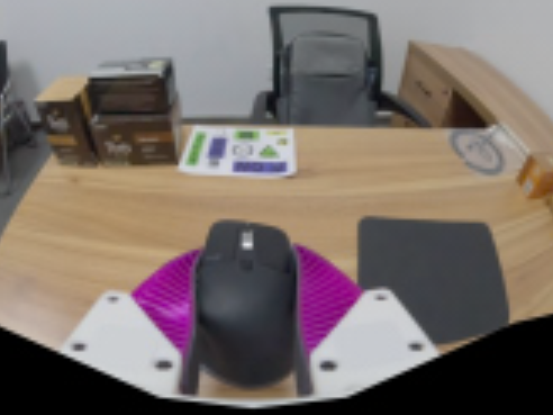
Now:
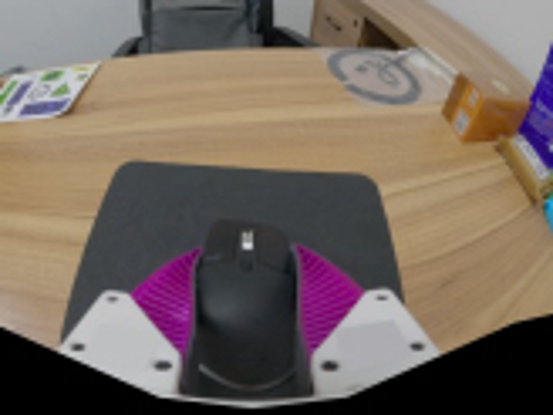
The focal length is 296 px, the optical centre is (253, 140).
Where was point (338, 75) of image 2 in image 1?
[459, 153]
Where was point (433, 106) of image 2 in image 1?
[511, 175]
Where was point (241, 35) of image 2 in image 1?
[362, 101]
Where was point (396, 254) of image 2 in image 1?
[499, 264]
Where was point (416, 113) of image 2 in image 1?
[501, 180]
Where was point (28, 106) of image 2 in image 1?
[239, 163]
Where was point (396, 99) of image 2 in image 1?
[490, 171]
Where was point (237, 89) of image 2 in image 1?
[406, 164]
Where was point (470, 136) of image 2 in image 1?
[531, 195]
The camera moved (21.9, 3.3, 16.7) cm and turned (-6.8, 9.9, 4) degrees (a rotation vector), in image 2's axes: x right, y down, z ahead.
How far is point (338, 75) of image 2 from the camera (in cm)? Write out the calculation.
Same point in image 1: (459, 153)
Lens distortion: too large to triangulate
Estimated depth ≈ 42.6 cm
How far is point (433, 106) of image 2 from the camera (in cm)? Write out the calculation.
Same point in image 1: (511, 175)
Lens distortion: too large to triangulate
Estimated depth ≈ 39.4 cm
